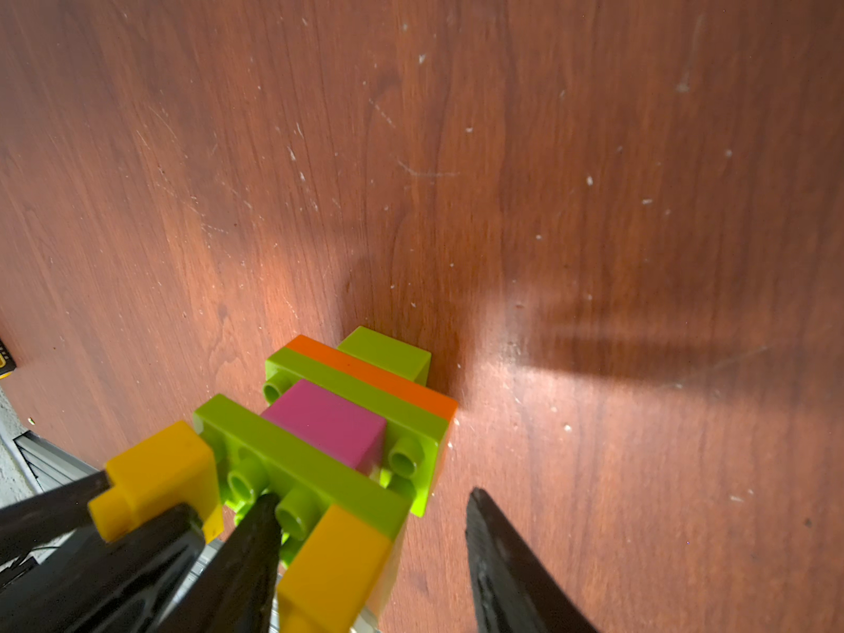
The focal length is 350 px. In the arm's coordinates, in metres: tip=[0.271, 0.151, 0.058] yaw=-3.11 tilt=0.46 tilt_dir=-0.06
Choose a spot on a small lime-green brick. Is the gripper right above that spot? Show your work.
Small lime-green brick: at (374, 348)
Spot straight below the gripper: (398, 477)
Gap right in the image ~ -0.023 m
Gap up in the image ~ 0.019 m
Image right, in the arm's axes = (cos(yaw), sin(yaw)) = (cos(-3.11), sin(-3.11)) = (-1.000, -0.032)
Image up, in the arm's axes = (-sin(yaw), cos(yaw)) = (0.032, -1.000)
Move = gap right * image right + gap up * image up = -0.023 * (-1.000, -0.032) + 0.019 * (0.032, -1.000) = (0.024, -0.018) m
Target = tip + move = (0.271, 0.151) + (0.024, -0.018) = (0.295, 0.133) m
Distance to move = sqrt(0.024**2 + (-0.018)**2) = 0.030 m
Lined up (within 0.02 m)? 0.030 >= 0.02, so no
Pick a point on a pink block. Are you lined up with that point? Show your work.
Pink block: at (343, 429)
Spot straight below the gripper: (398, 477)
Gap right in the image ~ -0.012 m
Gap up in the image ~ 0.018 m
Image right, in the arm's axes = (cos(yaw), sin(yaw)) = (cos(-3.11), sin(-3.11)) = (-1.000, -0.032)
Image up, in the arm's axes = (-sin(yaw), cos(yaw)) = (0.032, -1.000)
Move = gap right * image right + gap up * image up = -0.012 * (-1.000, -0.032) + 0.018 * (0.032, -1.000) = (0.013, -0.018) m
Target = tip + move = (0.271, 0.151) + (0.013, -0.018) = (0.284, 0.133) m
Distance to move = sqrt(0.013**2 + (-0.018)**2) = 0.022 m
Lined up (within 0.02 m)? 0.022 >= 0.02, so no
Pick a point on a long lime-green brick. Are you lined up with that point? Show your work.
Long lime-green brick: at (233, 429)
Spot straight below the gripper: (398, 477)
Gap right in the image ~ -0.036 m
Gap up in the image ~ 0.021 m
Image right, in the arm's axes = (cos(yaw), sin(yaw)) = (cos(-3.11), sin(-3.11)) = (-1.000, -0.032)
Image up, in the arm's axes = (-sin(yaw), cos(yaw)) = (0.032, -1.000)
Move = gap right * image right + gap up * image up = -0.036 * (-1.000, -0.032) + 0.021 * (0.032, -1.000) = (0.037, -0.020) m
Target = tip + move = (0.271, 0.151) + (0.037, -0.020) = (0.308, 0.131) m
Distance to move = sqrt(0.037**2 + (-0.020)**2) = 0.042 m
Lined up (within 0.02 m)? 0.042 >= 0.02, so no
